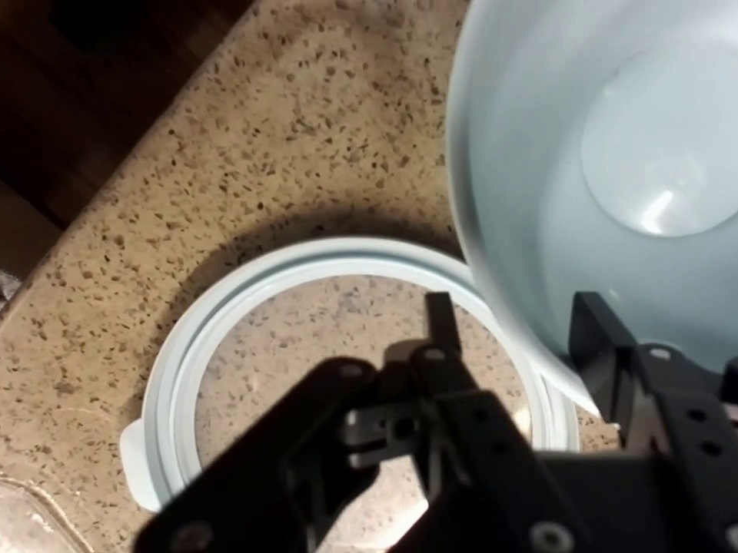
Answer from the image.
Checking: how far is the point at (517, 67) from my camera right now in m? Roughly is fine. 0.18
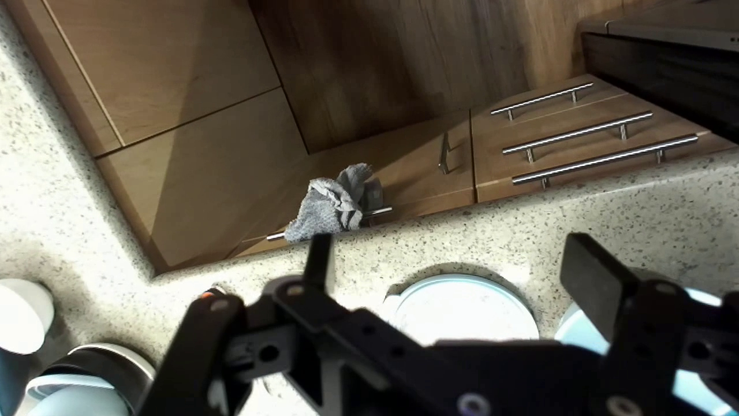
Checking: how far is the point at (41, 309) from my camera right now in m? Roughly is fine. 0.63
